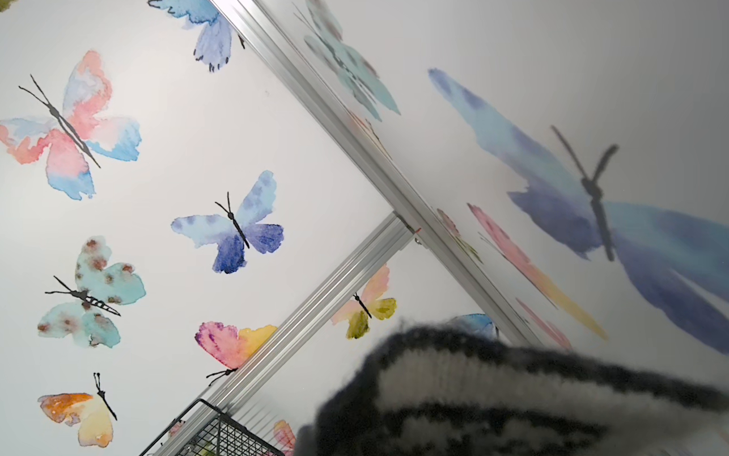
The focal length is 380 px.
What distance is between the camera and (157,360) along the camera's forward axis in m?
0.488

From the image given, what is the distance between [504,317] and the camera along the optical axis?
59.8 centimetres

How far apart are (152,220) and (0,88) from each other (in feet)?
0.629

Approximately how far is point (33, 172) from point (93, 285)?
0.140 meters

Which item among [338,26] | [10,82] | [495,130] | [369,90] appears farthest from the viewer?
[10,82]

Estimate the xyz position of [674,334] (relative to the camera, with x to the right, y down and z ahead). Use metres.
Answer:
(0.122, 0.040, 0.169)

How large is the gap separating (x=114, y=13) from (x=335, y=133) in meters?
0.258

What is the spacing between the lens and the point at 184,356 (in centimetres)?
49.9

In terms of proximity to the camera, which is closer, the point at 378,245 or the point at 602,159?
the point at 602,159

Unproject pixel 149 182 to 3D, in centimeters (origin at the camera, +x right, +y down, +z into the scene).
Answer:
(-25.5, -5.1, 41.8)

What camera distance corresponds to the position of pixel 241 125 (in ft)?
1.413

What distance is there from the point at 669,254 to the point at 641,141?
0.153 ft

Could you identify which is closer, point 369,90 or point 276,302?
point 369,90

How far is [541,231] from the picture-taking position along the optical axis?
209 millimetres

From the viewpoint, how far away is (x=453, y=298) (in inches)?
23.56

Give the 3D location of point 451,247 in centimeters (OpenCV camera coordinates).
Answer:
(11.2, 2.4, 52.6)

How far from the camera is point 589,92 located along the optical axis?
9.7 centimetres

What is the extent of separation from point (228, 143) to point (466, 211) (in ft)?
0.907

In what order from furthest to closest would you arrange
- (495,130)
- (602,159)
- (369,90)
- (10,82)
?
(10,82)
(369,90)
(495,130)
(602,159)

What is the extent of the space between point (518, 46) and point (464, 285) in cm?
48.8

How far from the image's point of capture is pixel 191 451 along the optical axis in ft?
1.644

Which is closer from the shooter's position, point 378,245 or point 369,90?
point 369,90

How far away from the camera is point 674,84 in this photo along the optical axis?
79 mm
